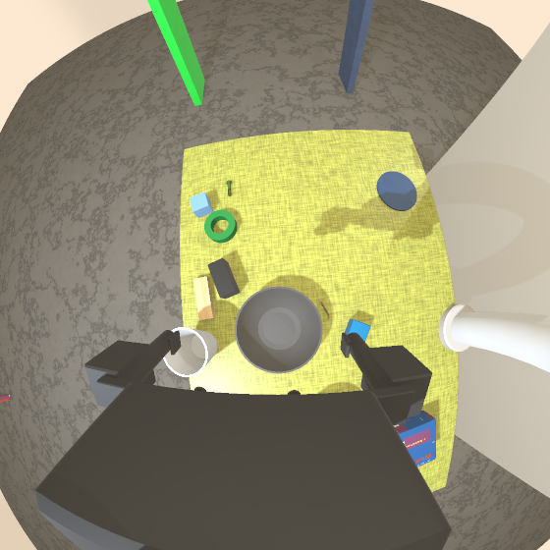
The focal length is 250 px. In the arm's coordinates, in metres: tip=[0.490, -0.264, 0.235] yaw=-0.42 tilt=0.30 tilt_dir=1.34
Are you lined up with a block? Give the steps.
Block: at (223, 278)
Where the gripper would land: (277, 324)
Error right in the image ≈ -0.083 m
Error up in the image ≈ 0.071 m
Image right, in the arm's axes = (cos(yaw), sin(yaw)) = (cos(-0.42), sin(-0.42)) = (0.913, -0.408)
Image up, in the arm's axes = (-sin(yaw), cos(yaw)) = (0.408, 0.913)
Move = error right × image right + error up × image up = -0.083 × (0.913, -0.408) + 0.071 × (0.408, 0.913) = (-0.047, 0.099) m
Goal = tip + move = (0.490, -0.264) + (-0.047, 0.099) = (0.443, -0.165) m
Length of the move = √((-0.047)² + 0.099²) = 0.110 m
Lined up (within 0.02 m)? 0.110 ≥ 0.02, so no
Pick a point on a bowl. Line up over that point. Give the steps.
Bowl: at (278, 329)
Where the gripper would land: (277, 324)
Error right in the image ≈ 0.002 m
Error up in the image ≈ -0.009 m
Image right, in the arm's axes = (cos(yaw), sin(yaw)) = (cos(-0.42), sin(-0.42)) = (0.913, -0.408)
Image up, in the arm's axes = (-sin(yaw), cos(yaw)) = (0.408, 0.913)
Move = error right × image right + error up × image up = 0.002 × (0.913, -0.408) + (-0.009) × (0.408, 0.913) = (-0.002, -0.009) m
Goal = tip + move = (0.490, -0.264) + (-0.002, -0.009) = (0.488, -0.273) m
Length of the move = √((-0.002)² + (-0.009)²) = 0.009 m
Lined up already (within 0.02 m)? 0.009 < 0.02, so yes
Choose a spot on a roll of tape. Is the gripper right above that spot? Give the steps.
Roll of tape: at (217, 218)
Where the gripper would land: (277, 324)
Error right in the image ≈ -0.108 m
Error up in the image ≈ 0.182 m
Image right, in the arm's axes = (cos(yaw), sin(yaw)) = (cos(-0.42), sin(-0.42)) = (0.913, -0.408)
Image up, in the arm's axes = (-sin(yaw), cos(yaw)) = (0.408, 0.913)
Move = error right × image right + error up × image up = -0.108 × (0.913, -0.408) + 0.182 × (0.408, 0.913) = (-0.024, 0.210) m
Goal = tip + move = (0.490, -0.264) + (-0.024, 0.210) = (0.466, -0.054) m
Length of the move = √((-0.024)² + 0.210²) = 0.211 m
Lined up (within 0.02 m)? 0.211 ≥ 0.02, so no
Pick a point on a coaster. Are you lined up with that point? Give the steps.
Coaster: at (397, 191)
Where the gripper would land: (277, 324)
Error right in the image ≈ 0.232 m
Error up in the image ≈ 0.246 m
Image right, in the arm's axes = (cos(yaw), sin(yaw)) = (cos(-0.42), sin(-0.42)) = (0.913, -0.408)
Image up, in the arm's axes = (-sin(yaw), cos(yaw)) = (0.408, 0.913)
Move = error right × image right + error up × image up = 0.232 × (0.913, -0.408) + 0.246 × (0.408, 0.913) = (0.312, 0.130) m
Goal = tip + move = (0.490, -0.264) + (0.312, 0.130) = (0.802, -0.134) m
Length of the move = √(0.312² + 0.130²) = 0.338 m
Lined up (within 0.02 m)? 0.338 ≥ 0.02, so no
